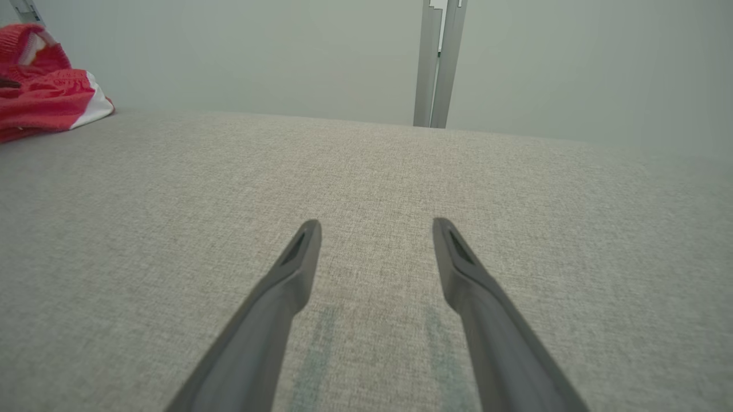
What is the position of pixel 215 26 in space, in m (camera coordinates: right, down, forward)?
(-0.325, -0.386, 0.591)

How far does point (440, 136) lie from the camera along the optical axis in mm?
303

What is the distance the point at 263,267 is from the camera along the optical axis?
0.151m

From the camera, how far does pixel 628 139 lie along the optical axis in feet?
1.801

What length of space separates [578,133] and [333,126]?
534mm

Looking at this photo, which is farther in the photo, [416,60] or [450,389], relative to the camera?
[416,60]

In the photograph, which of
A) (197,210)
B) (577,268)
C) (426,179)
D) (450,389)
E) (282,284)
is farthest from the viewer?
(426,179)

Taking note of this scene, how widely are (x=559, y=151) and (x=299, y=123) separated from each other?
0.281m

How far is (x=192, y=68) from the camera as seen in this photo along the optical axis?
26.07 inches

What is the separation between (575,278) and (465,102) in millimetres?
516

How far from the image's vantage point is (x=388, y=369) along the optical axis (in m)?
0.113

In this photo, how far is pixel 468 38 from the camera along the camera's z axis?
1.694 ft

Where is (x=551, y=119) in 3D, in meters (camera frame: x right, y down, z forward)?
(0.375, -0.173, 0.563)

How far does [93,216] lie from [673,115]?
850mm

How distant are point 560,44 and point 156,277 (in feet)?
2.145

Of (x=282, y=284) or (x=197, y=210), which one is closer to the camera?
(x=282, y=284)

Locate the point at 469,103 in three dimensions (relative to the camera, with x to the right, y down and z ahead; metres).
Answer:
(0.215, -0.211, 0.585)

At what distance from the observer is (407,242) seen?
0.541 ft

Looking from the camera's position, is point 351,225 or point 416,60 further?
point 416,60

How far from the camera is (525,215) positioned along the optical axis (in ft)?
0.610

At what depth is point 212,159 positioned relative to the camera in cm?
24.6

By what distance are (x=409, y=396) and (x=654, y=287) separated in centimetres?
14.3

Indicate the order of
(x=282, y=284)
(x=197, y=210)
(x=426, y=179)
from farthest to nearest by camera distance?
(x=426, y=179) → (x=197, y=210) → (x=282, y=284)
